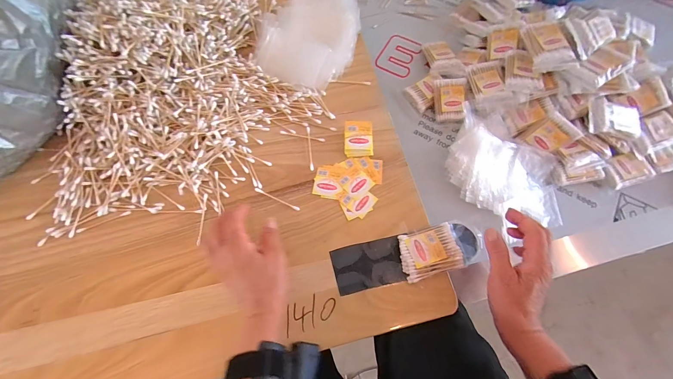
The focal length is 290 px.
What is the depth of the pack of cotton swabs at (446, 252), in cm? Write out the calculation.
Edges: (401, 260), (482, 237)
Actual size ≈ 11.4 cm
Apparent size = √((482 - 401)² + (260 - 237)²) = 84 px
Distance = focal length × actual size / apparent size = 290 × 11.4 / 84 = 39.4 cm
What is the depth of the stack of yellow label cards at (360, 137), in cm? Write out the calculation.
Edges: (358, 121), (358, 157)
Actual size ≈ 5.4 cm
Apparent size = 157 - 121 = 36 px
Distance = focal length × actual size / apparent size = 290 × 5.4 / 36 = 43.5 cm
